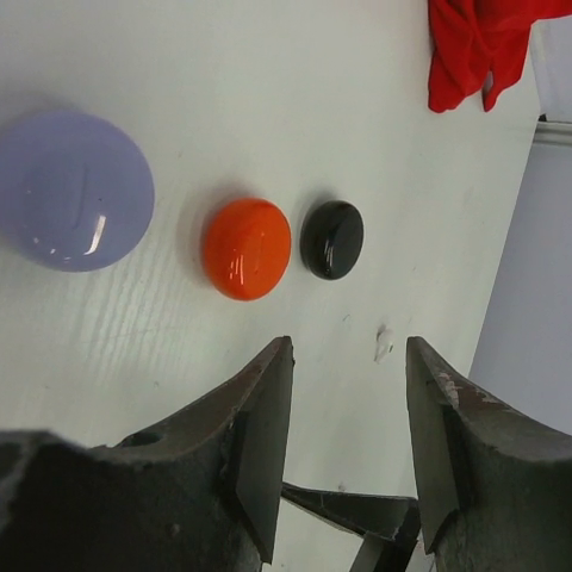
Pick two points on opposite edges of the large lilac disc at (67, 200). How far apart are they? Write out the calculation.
Real size ≈ 4.7 cm
Edges: (67, 110), (67, 271)
Size in the image = 271 − 110 = 161 px
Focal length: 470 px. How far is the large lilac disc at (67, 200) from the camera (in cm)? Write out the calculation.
Depth = focal length × real size ÷ size in the image = 470 × 4.7 ÷ 161 = 13.7 cm
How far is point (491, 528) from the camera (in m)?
0.062
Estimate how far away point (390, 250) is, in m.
0.387
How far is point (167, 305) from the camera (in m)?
0.199
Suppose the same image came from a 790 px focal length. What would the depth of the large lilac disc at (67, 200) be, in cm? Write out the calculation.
Depth = focal length × real size ÷ size in the image = 790 × 4.7 ÷ 161 = 23.1 cm
